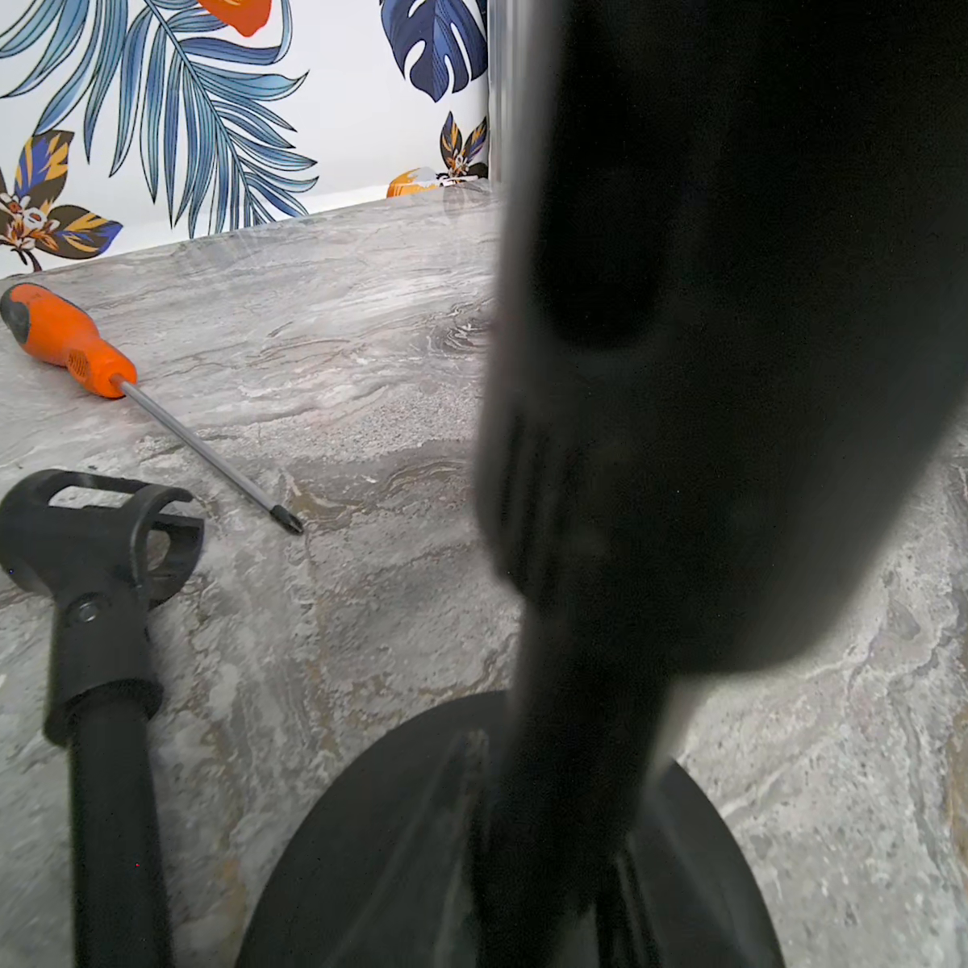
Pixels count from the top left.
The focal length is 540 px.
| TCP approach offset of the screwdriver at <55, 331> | 21 cm. |
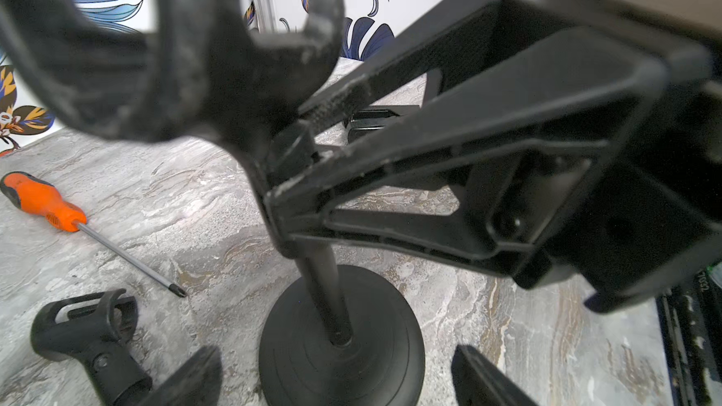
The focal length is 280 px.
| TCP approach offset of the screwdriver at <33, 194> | 18 cm. |
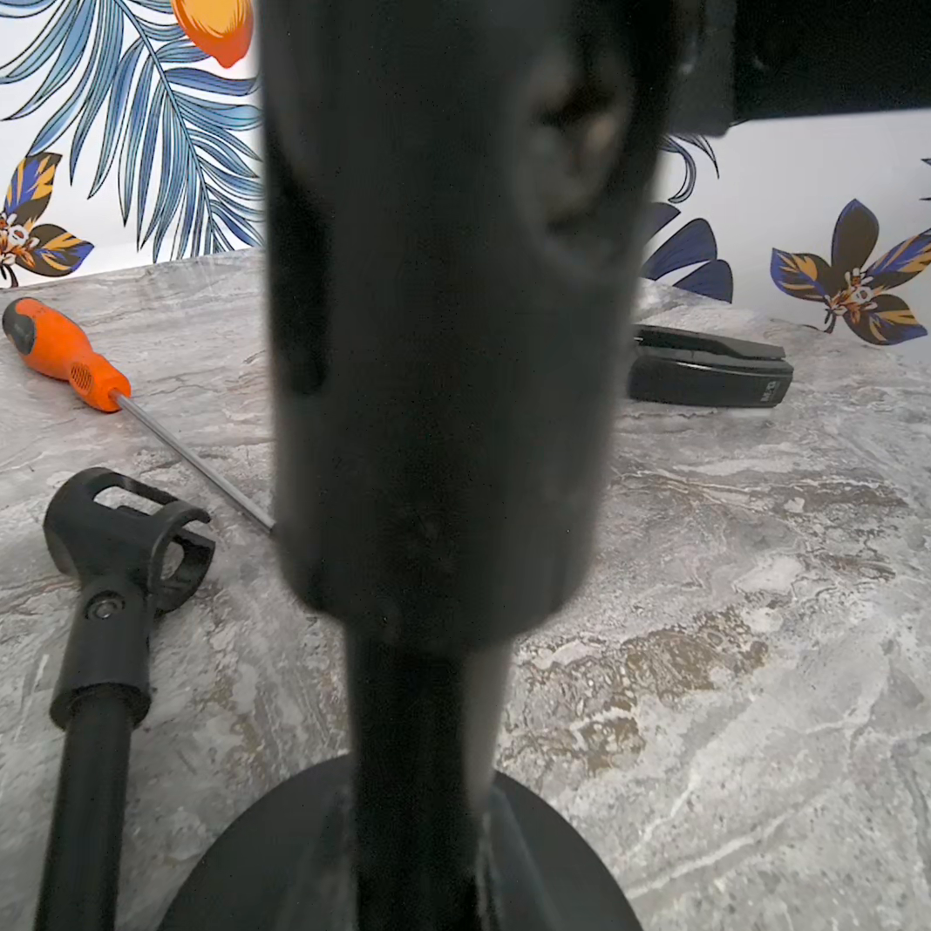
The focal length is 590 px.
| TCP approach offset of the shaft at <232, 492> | 17 cm. |
